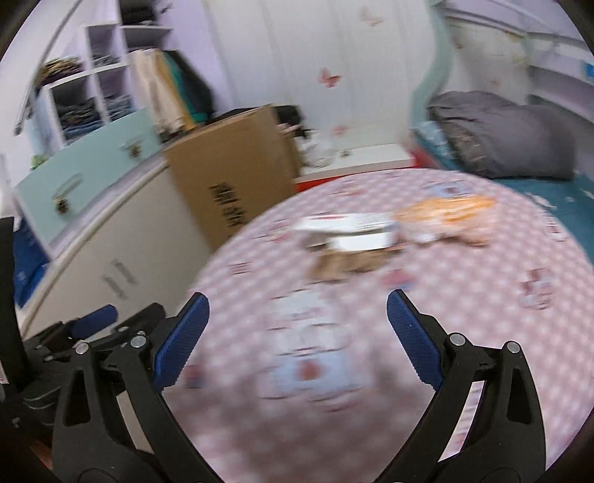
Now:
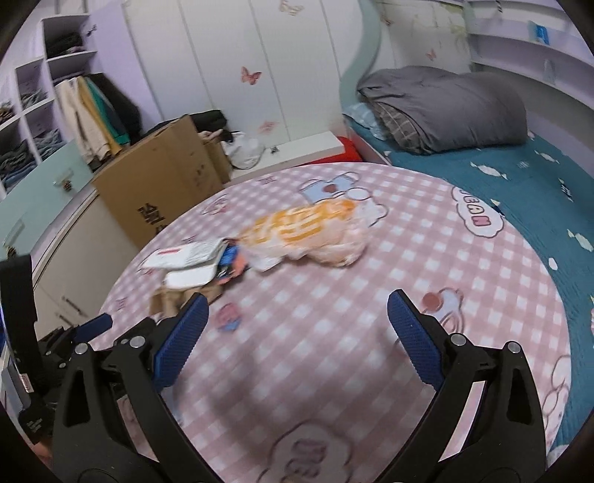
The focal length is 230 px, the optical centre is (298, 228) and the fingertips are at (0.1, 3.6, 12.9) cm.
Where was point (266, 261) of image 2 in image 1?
[424, 236]
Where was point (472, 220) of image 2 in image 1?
[548, 228]
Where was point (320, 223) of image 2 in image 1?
[474, 210]
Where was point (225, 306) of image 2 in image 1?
[390, 271]
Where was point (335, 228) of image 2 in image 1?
[482, 216]
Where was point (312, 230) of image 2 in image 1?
[468, 215]
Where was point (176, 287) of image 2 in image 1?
[346, 250]
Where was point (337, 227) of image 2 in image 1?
[483, 215]
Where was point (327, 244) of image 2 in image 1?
[475, 227]
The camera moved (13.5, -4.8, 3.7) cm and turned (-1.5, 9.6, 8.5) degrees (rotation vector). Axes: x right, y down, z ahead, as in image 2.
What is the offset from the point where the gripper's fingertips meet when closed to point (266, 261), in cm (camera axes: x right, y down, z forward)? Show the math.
In image 1: (424, 236)
Lens distortion: too large to triangulate
Depth by eye ≈ 21.6 cm
Right of the camera = (x - centre x) · depth / focal length = (266 - 298) · 21.6 / 230 = -3.0 cm
Down from the camera = (y - centre y) · depth / focal length = (261 - 228) · 21.6 / 230 = 3.1 cm
Offset = (right, down, depth) - fingertips = (-3.0, 3.1, 21.6) - (0.1, 3.6, 12.9) = (-3.1, -0.5, 8.7) cm
Between the fingers? no
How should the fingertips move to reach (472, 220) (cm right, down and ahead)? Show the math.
In image 1: (548, 228)
Lens distortion: too large to triangulate
Depth by eye ≈ 19.1 cm
Right of the camera ≈ 18.3 cm
Down from the camera ≈ -0.9 cm
Offset = (right, down, depth) - fingertips = (18.3, -0.9, 19.1) - (0.1, 3.6, 12.9) = (18.2, -4.5, 6.2) cm
Between the fingers? no
